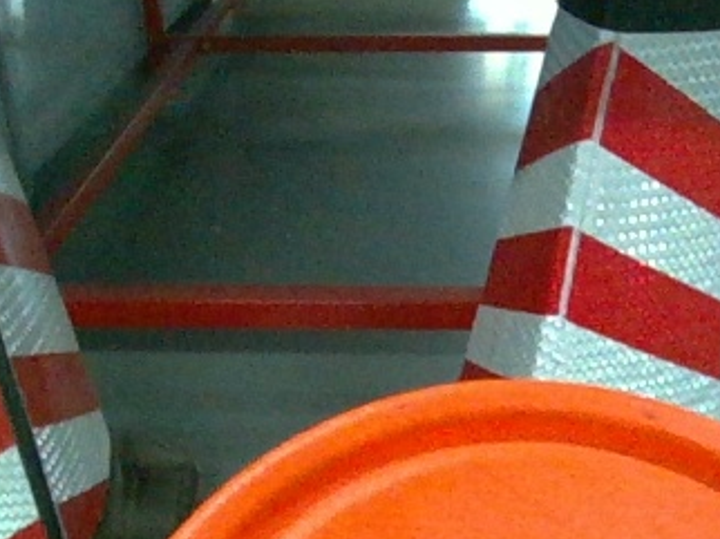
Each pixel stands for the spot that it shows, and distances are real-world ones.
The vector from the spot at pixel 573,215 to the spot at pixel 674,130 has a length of 4 inches.
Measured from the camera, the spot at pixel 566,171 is 26 inches away.
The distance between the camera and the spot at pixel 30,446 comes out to 26 inches.
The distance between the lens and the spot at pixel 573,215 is 26 inches.
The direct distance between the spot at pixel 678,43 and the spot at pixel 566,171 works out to 4 inches.
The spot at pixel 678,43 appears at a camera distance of 25 inches.
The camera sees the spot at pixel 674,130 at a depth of 25 inches.
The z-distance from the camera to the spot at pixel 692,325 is 28 inches.
